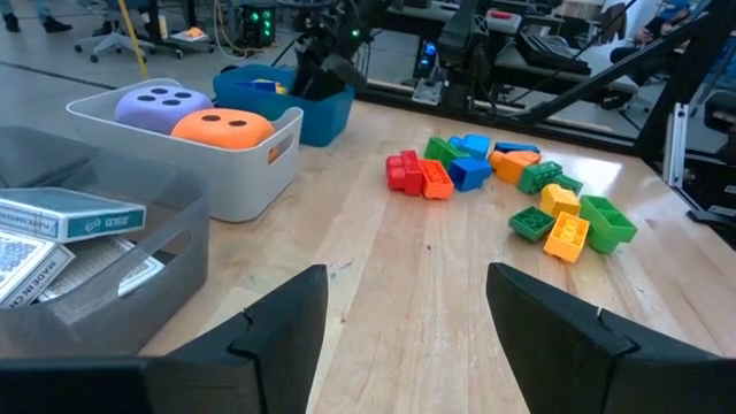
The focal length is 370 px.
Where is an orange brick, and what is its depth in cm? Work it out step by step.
Position in the image: (566, 240)
Endpoints: (552, 230), (583, 244)
Apparent size = √((583 - 552)² + (244 - 230)²) = 34 px
Real size ≈ 3.3 cm
Depth = focal length × real size / apparent size = 370 × 3.3 / 34 = 35.9 cm
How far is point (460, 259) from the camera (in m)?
0.374
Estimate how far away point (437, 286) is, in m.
0.337
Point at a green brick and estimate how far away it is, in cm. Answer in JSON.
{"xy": [533, 223], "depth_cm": 41.0}
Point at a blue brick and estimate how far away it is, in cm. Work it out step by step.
Position in the image: (468, 171)
Endpoints: (450, 174), (490, 174)
Apparent size = 490 - 450 = 40 px
Real size ≈ 5.4 cm
Depth = focal length × real size / apparent size = 370 × 5.4 / 40 = 50.0 cm
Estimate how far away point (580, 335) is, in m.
0.065
